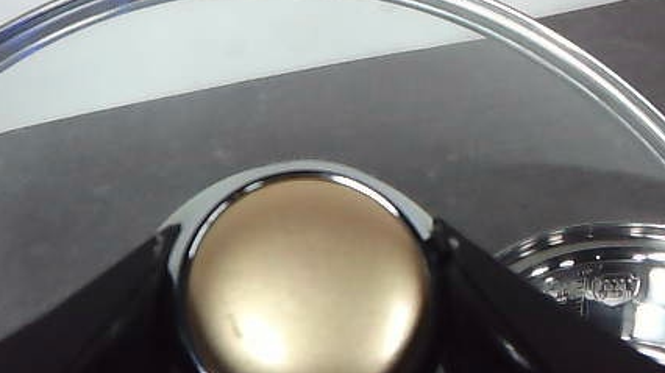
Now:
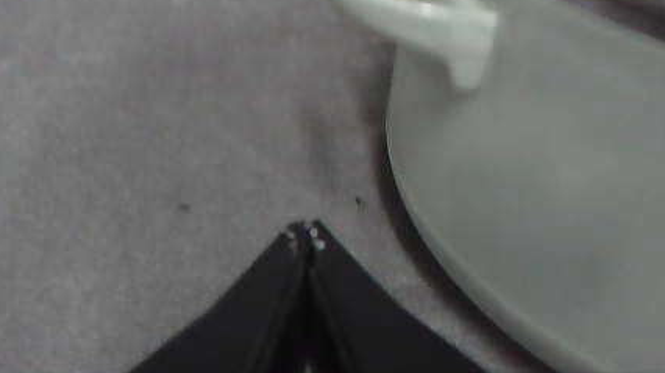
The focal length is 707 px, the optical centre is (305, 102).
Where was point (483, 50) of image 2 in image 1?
out of view
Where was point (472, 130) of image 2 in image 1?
out of view
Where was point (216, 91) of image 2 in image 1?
out of view
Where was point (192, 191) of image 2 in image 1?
out of view
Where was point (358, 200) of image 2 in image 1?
out of view
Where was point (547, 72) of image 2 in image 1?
out of view
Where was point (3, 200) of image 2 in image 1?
out of view
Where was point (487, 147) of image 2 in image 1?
out of view
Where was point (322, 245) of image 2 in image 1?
on the gripper
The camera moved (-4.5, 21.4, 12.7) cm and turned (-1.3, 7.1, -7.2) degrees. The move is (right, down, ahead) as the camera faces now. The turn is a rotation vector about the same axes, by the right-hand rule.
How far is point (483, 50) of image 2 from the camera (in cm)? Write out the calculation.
Same point in image 1: out of view, so can't triangulate
Depth by eye: about 19.2 cm
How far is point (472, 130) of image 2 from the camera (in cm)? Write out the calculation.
Same point in image 1: out of view, so can't triangulate
Depth by eye: about 20.9 cm
